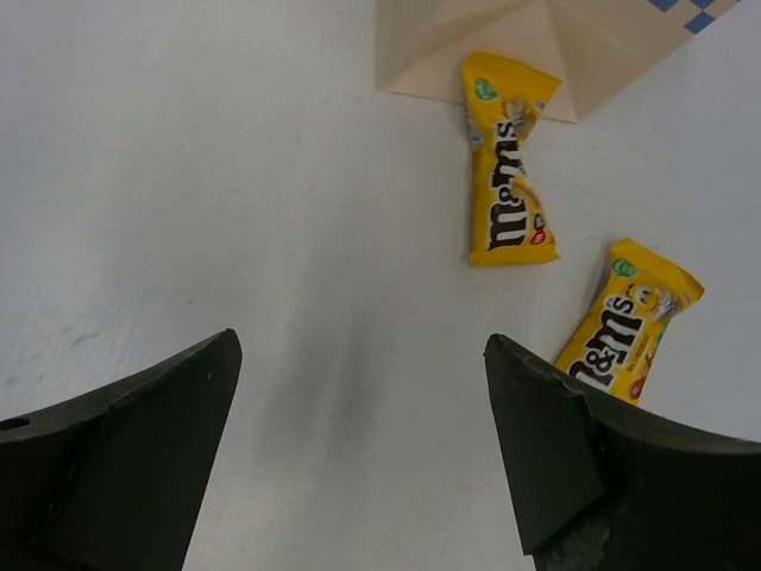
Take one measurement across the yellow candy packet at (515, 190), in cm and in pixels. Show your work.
Real size ~ 12.2 cm
Endpoints: (511, 59), (518, 263)
Size in pixels = sqrt((518 - 511)**2 + (263 - 59)**2) = 204 px
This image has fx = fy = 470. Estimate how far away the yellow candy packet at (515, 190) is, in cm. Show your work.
Depth = focal length * real size / size in pixels = 470 * 12.2 / 204 = 28.1 cm
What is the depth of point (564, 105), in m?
0.313
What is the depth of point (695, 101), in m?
0.366
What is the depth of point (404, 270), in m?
0.286
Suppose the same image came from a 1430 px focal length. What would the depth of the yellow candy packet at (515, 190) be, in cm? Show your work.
Depth = focal length * real size / size in pixels = 1430 * 12.2 / 204 = 85.5 cm
